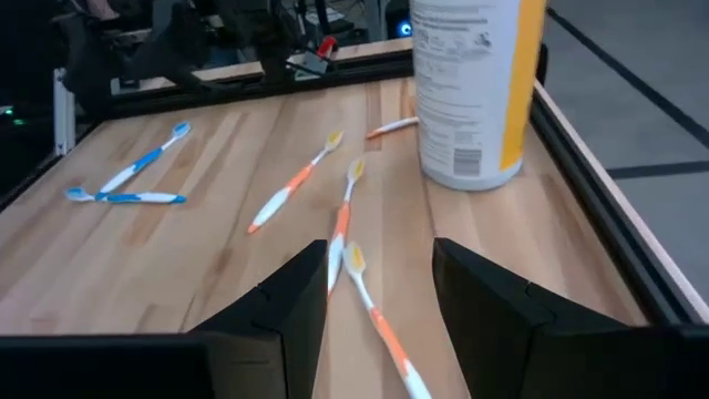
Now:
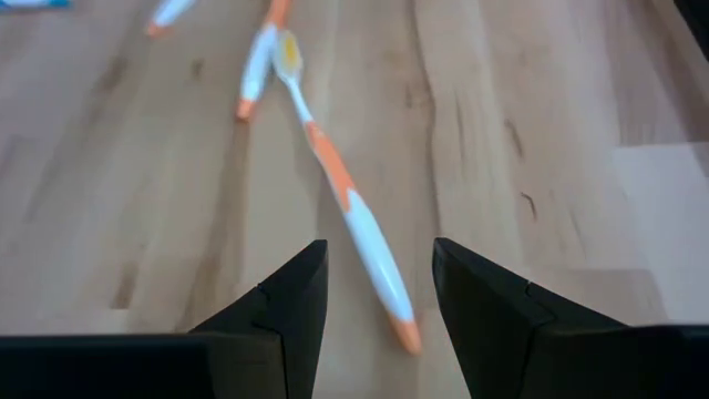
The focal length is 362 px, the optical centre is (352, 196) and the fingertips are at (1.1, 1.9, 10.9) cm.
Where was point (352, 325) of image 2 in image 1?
out of view
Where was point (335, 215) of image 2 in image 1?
[394, 378]
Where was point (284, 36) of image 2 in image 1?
[351, 245]
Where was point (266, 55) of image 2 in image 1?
[338, 257]
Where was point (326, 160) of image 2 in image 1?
[387, 338]
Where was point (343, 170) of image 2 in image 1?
[398, 343]
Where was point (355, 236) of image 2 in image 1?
[410, 393]
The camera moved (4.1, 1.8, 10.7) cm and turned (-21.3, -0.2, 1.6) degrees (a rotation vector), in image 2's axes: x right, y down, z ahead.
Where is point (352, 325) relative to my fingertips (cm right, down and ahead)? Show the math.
Match in image 1: out of view, so can't triangulate
Depth ≈ 14.9 cm
Right of the camera = (x − centre x) × depth ÷ focal length = (352 − 352) × 14.9 ÷ 362 = 0.0 cm
Down from the camera = (y − centre y) × depth ÷ focal length = (325 − 196) × 14.9 ÷ 362 = 5.3 cm
From the fingertips = (right, down, depth) − fingertips = (0.0, 5.3, 14.9) − (1.1, 1.9, 10.9) = (-1.1, 3.4, 4.0) cm
Would closing now pinch that exact spot? no
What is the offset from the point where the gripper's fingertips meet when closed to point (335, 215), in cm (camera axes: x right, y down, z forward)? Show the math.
Match in image 1: (394, 378)
Lens distortion: small
With the camera's turn undone = (394, 378) rotated by (21.3, 0.2, -1.6) degrees = (394, 229)
Disparity in x = 394 − 335 = 59 px
Pixels from centre = 394 − 352 = 42 px
Depth = (focal length × move right − pixels from centre × move ahead) ÷ disparity = (362 × 4.1 − 42 × 10.7) ÷ 59 = (1484.2 − 449.4) ÷ 59 = 1034.8 ÷ 59 = 17.5 cm
Right of the camera = (x − centre x) × depth ÷ focal length = (335 − 352) × 17.5 ÷ 362 = -0.8 cm
Down from the camera = (y − centre y) × depth ÷ focal length = (215 − 196) × 17.5 ÷ 362 = 0.9 cm
From the fingertips = (right, down, depth) − fingertips = (-0.8, 0.9, 17.5) − (1.1, 1.9, 10.9) = (-1.9, -1.0, 6.6) cm
Would closing now pinch that exact spot? no
